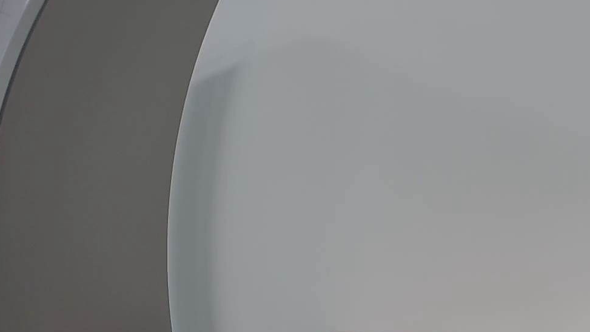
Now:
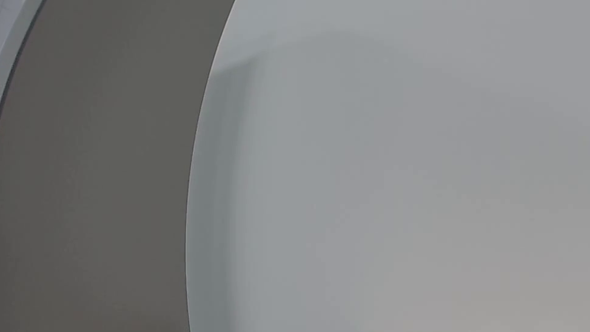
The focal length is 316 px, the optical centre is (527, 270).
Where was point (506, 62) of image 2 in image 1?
[465, 65]
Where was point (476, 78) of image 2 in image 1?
[436, 81]
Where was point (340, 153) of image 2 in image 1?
[309, 158]
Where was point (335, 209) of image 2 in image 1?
[304, 211]
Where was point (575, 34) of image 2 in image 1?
[535, 34]
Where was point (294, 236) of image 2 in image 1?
[268, 237]
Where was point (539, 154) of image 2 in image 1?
[494, 155]
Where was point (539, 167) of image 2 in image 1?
[495, 167]
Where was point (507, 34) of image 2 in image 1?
[468, 36]
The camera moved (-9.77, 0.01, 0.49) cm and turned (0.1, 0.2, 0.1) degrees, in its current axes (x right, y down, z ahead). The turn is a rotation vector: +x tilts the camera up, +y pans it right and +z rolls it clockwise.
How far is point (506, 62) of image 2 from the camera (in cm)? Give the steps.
Match in image 1: (465, 65)
Lens distortion: too large to triangulate
Estimated depth ~ 64.3 cm
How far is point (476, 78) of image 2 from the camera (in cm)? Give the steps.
Match in image 1: (436, 81)
Lens distortion: too large to triangulate
Estimated depth ~ 64.5 cm
